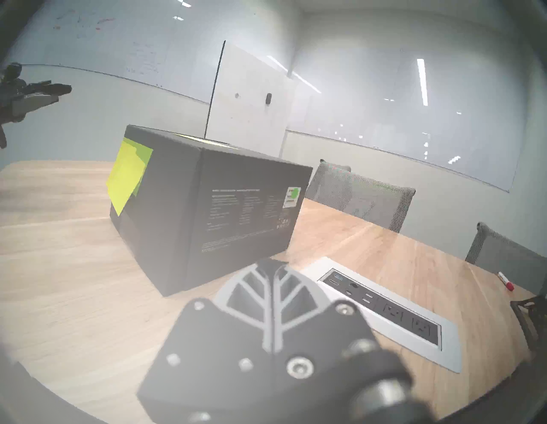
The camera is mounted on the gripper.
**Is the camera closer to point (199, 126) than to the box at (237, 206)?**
No

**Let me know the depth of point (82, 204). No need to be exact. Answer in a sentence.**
The camera sees point (82, 204) at a depth of 33 centimeters.

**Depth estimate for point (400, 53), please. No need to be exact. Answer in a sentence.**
The camera is separated from point (400, 53) by 202 centimeters.

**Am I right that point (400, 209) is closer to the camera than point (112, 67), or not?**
Yes

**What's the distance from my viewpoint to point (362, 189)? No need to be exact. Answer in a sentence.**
From where the picture was taken, point (362, 189) is about 90 centimeters away.

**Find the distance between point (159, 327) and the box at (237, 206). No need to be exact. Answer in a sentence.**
A string stretched from point (159, 327) to the box at (237, 206) would measure 14 centimeters.

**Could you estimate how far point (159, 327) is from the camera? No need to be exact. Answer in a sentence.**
Along the camera's viewing axis, point (159, 327) is 17 centimeters out.

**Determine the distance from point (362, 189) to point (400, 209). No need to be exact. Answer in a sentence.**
The estimated distance from point (400, 209) to point (362, 189) is 18 centimeters.

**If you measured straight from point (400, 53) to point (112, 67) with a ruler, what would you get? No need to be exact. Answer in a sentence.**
The direct distance between point (400, 53) and point (112, 67) works out to 291 centimeters.

